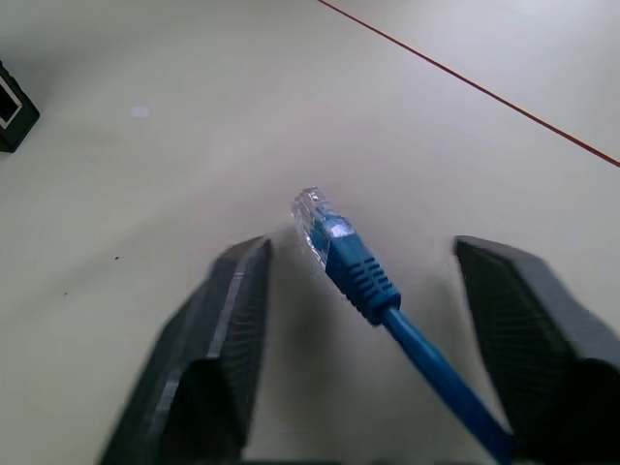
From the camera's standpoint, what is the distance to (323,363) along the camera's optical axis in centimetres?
9.3

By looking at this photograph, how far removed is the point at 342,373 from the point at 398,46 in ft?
0.51

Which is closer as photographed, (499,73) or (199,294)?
(199,294)

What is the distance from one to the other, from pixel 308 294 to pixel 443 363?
0.04 meters

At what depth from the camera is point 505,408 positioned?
0.241 feet

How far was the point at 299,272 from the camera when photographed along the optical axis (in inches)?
4.33

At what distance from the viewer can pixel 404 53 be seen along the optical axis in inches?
6.99

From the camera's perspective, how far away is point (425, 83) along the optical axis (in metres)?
0.17

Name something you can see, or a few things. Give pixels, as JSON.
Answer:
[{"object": "blue Ethernet cable", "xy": [359, 275]}]

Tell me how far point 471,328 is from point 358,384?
33mm

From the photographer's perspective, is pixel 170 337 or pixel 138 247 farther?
pixel 138 247

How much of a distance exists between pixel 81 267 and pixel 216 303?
67 millimetres

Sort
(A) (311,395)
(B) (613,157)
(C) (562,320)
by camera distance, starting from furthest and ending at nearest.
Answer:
1. (B) (613,157)
2. (A) (311,395)
3. (C) (562,320)

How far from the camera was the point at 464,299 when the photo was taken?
0.334 ft

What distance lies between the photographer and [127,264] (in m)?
0.11

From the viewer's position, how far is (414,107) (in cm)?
15.7

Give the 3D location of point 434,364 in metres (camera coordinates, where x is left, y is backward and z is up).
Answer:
(-0.026, -0.077, -0.027)

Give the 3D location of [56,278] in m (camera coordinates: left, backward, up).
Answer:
(0.072, -0.110, -0.014)
